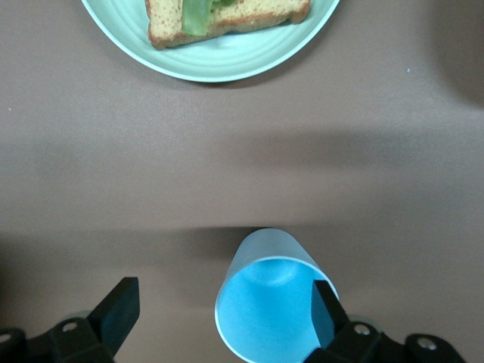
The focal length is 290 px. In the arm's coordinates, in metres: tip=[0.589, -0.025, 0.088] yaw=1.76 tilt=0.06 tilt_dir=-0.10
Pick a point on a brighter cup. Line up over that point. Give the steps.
Brighter cup: pixel (262, 305)
Where the gripper would land: (228, 280)
Gap right in the image ≈ 0.023 m
Gap up in the image ≈ -0.049 m
Image right, in the arm's axes = (cos(yaw), sin(yaw)) = (cos(1.76), sin(1.76)) = (-0.188, 0.982)
Image up, in the arm's axes = (-sin(yaw), cos(yaw)) = (-0.982, -0.188)
Move = gap right * image right + gap up * image up = 0.023 * (-0.188, 0.982) + (-0.049) * (-0.982, -0.188) = (0.044, 0.032) m
Goal = tip + move = (0.589, -0.025) + (0.044, 0.032) = (0.633, 0.007) m
Length of the move = sqrt(0.044^2 + 0.032^2) = 0.054 m
Lined up to begin with (within 0.02 m)? 0.054 >= 0.02, so no
